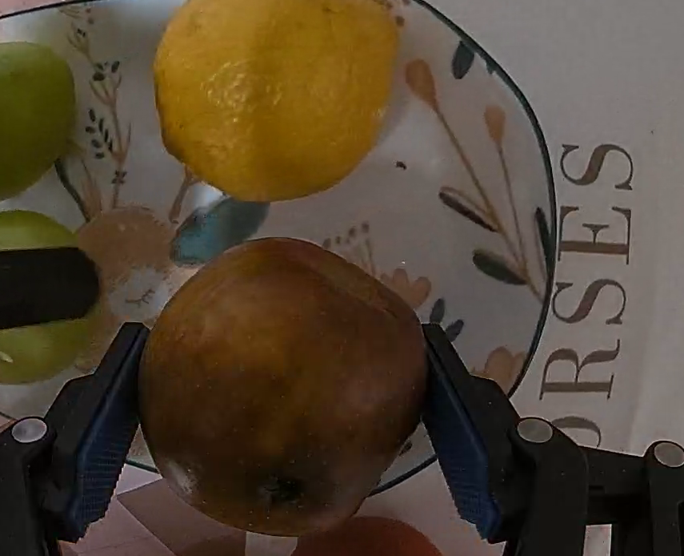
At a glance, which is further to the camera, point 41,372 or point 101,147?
point 101,147

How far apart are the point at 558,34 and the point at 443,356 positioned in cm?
12.3

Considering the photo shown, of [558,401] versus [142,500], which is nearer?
[558,401]

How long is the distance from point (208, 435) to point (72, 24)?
0.504ft

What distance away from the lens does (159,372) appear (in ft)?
0.29

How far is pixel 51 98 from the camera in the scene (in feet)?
0.44

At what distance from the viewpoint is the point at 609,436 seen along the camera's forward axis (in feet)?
0.51

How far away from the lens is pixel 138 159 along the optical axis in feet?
0.53

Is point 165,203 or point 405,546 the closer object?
point 405,546

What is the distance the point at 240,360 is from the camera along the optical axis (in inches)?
3.25

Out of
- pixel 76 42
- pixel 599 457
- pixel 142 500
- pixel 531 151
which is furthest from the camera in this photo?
pixel 142 500

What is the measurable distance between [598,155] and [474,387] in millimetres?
104

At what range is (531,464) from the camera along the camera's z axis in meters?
0.07

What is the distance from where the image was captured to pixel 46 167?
148 mm

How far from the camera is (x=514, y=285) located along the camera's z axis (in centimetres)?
13.3

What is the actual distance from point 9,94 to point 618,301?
0.697ft

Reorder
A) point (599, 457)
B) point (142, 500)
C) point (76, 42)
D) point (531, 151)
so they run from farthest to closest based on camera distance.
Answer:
point (142, 500), point (76, 42), point (531, 151), point (599, 457)

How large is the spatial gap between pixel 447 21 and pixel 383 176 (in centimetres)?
5.1

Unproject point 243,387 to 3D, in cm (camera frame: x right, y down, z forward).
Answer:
(-1.6, 1.9, 8.1)

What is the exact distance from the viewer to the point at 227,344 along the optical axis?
0.275ft

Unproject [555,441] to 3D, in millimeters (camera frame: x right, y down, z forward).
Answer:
(37, 29, 77)

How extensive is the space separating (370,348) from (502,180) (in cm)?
7.2

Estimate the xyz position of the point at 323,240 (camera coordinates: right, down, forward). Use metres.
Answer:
(-0.006, -0.012, 0.154)
